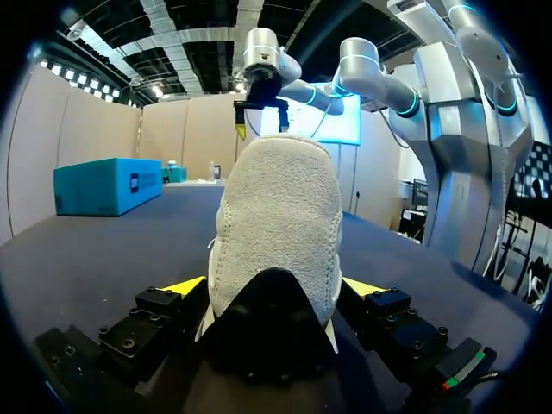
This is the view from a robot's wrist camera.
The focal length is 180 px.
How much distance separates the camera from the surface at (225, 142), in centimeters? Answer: 215.0
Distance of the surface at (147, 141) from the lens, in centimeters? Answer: 207.4
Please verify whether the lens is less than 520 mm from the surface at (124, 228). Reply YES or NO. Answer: YES
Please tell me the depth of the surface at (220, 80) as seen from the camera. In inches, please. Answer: 164.0
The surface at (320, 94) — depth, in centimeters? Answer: 64.1
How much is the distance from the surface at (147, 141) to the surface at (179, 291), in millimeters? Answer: 2919
